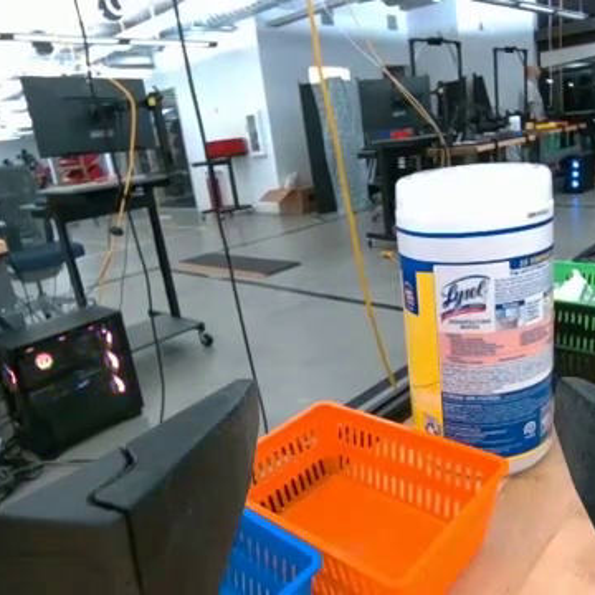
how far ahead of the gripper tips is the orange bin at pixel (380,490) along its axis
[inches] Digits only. 8.4
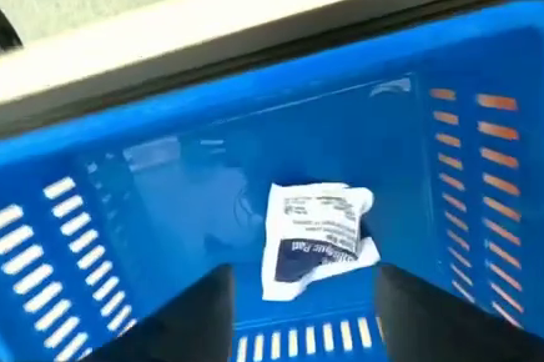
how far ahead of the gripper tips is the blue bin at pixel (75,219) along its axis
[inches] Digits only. 1.4
